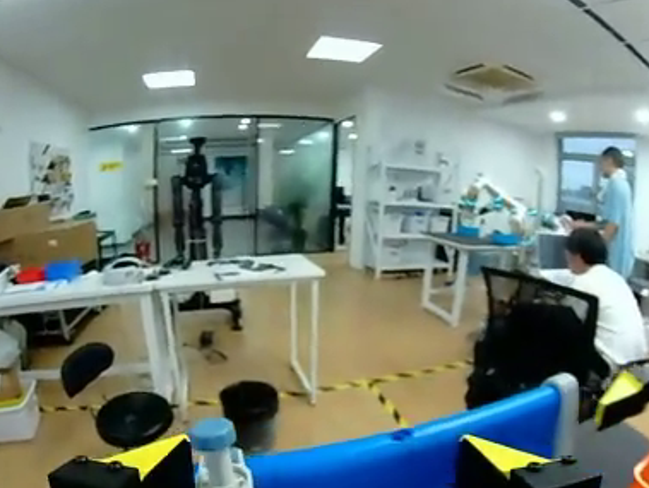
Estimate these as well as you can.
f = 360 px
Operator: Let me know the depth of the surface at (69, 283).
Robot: About 4.9 ft
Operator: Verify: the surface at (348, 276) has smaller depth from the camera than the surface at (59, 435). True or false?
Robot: False
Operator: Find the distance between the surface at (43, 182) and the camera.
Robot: About 10.7 ft
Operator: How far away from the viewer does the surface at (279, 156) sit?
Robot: About 18.9 ft
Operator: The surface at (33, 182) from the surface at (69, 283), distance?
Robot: About 8.4 ft
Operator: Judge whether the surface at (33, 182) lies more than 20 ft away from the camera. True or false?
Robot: False
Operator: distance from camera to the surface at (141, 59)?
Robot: About 10.5 ft
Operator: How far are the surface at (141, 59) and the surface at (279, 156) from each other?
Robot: About 9.5 ft
